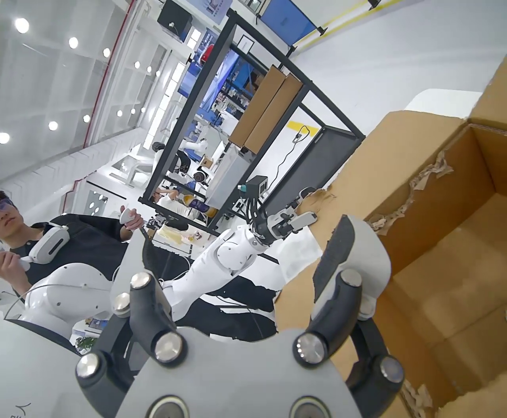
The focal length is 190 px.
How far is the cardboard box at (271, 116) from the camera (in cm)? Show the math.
Real size ≈ 31.3 cm
Edge pixels: (250, 150), (296, 78)
Apparent size = sqrt((296 - 250)^2 + (150 - 78)^2) = 85 px
Depth = focal length * real size / apparent size = 190 * 31.3 / 85 = 70.0 cm
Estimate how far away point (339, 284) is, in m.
0.072
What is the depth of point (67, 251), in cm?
67.9
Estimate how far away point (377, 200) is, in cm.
25.0
